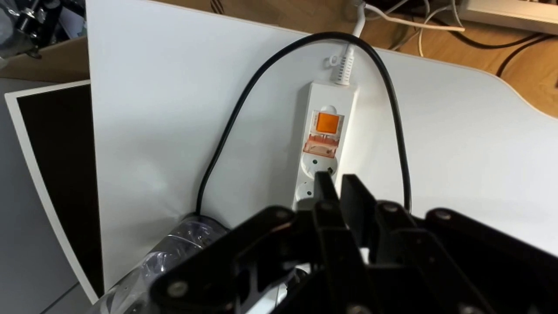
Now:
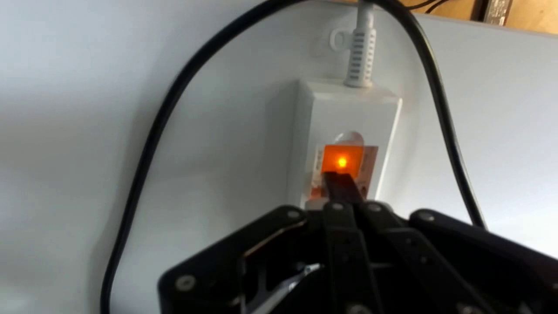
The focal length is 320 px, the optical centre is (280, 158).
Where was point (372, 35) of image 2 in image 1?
[351, 59]
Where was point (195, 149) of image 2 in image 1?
[259, 113]
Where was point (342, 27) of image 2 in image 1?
[337, 54]
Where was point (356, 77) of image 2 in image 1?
[340, 79]
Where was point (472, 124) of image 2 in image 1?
[421, 117]
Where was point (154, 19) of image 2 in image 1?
[248, 45]
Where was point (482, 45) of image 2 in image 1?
[423, 69]
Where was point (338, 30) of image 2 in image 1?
[333, 55]
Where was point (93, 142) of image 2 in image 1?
[212, 103]
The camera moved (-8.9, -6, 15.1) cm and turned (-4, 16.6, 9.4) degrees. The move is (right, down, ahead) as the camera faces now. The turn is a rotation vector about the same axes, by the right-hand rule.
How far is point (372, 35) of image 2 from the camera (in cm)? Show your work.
Same point in image 1: (351, 59)
Lens distortion: small
Without the rotation = (351, 59) rotated by (4, -16.6, -9.4) degrees = (239, 33)
Shift in x = 239 - 372 = -133 px
Pixels from centre = 239 - 280 = -41 px
Depth = (focal length * move right - pixels from centre * move ahead) / shift = (320 * (-8.9) - (-41) * 15.1) / (-133) = (-2848 - (-619.1)) / (-133) = -2228.9 / (-133) = 16.8 cm
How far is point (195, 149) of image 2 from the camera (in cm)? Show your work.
Same point in image 1: (259, 113)
Lens distortion: small
Without the rotation = (259, 113) rotated by (4, -16.6, -9.4) degrees = (151, 98)
Shift in y = 98 - 149 = -51 px
Pixels from centre = 98 - 158 = -60 px
Depth = (focal length * move down - pixels from centre * move ahead) / shift = (320 * (-6) - (-60) * 15.1) / (-51) = (-1920 - (-906)) / (-51) = -1014 / (-51) = 19.9 cm
